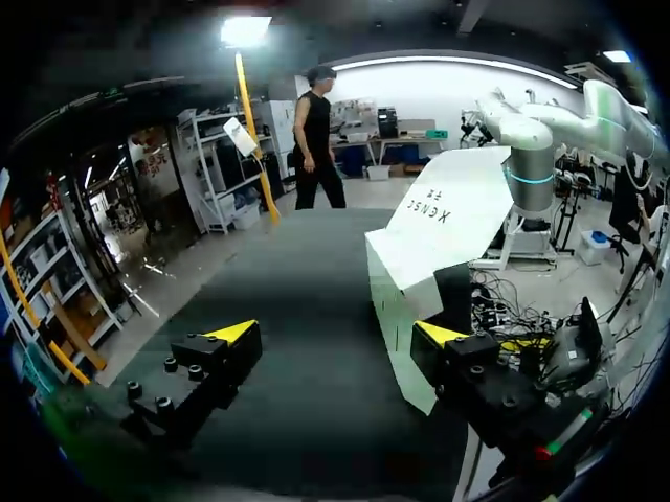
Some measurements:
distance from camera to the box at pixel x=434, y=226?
Roughly 0.24 m

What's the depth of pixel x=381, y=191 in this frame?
Roughly 3.44 m

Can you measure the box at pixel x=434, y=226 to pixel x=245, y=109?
Roughly 1.20 m

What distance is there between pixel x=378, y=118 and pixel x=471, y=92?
Roughly 2.17 m

